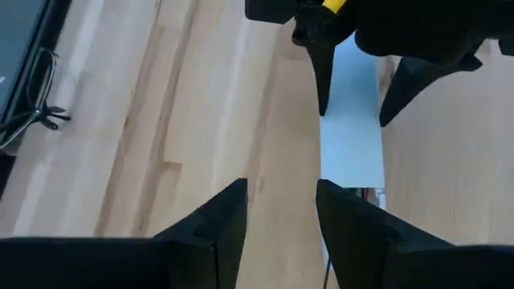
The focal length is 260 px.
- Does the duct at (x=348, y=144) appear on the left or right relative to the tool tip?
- right
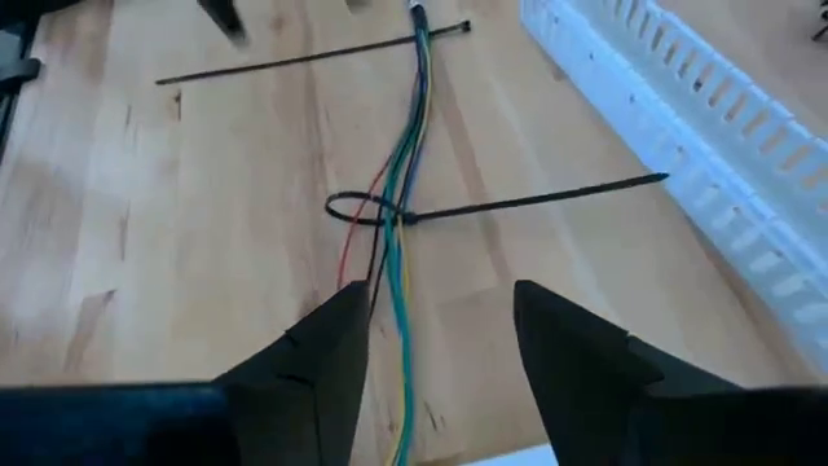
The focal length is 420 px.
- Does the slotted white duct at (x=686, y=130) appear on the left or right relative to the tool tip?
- right
